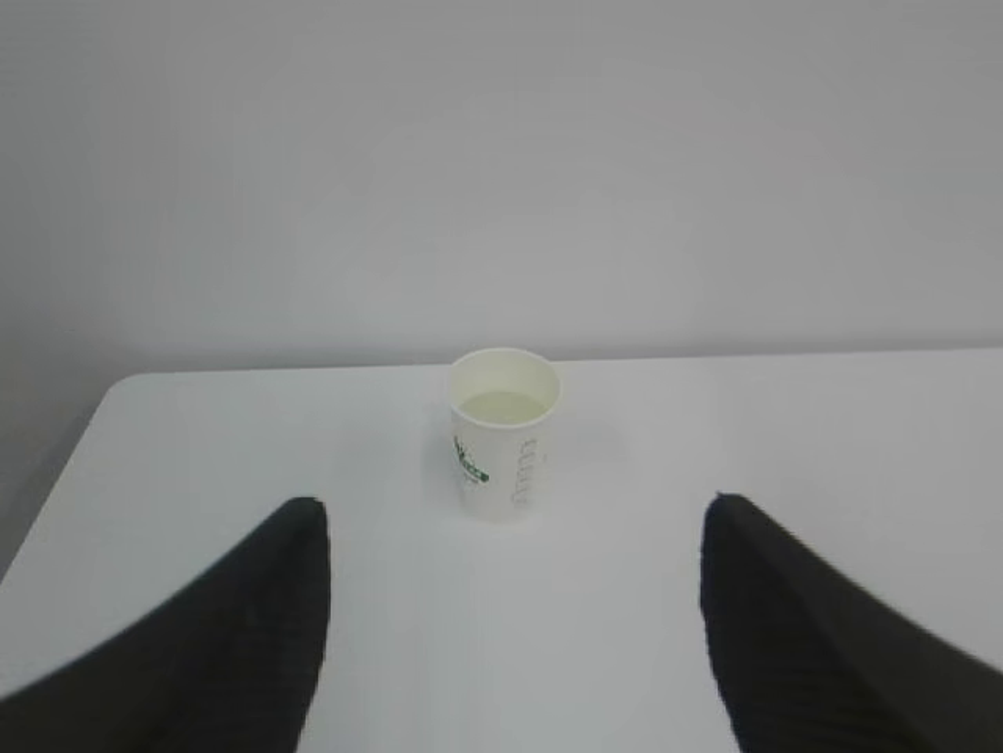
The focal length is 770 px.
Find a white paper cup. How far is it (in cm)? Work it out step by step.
Position in the image: (513, 385)
Edges: (504, 349), (504, 520)
Size in pixels = 520 - 349 = 171 px
Actual size: about 12.8 cm
Distance from the camera = focal length * actual size / size in pixels = 770 * 12.8 / 171 = 57.6 cm
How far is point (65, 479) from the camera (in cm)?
61.8
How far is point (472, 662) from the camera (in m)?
0.493
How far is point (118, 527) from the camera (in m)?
0.579
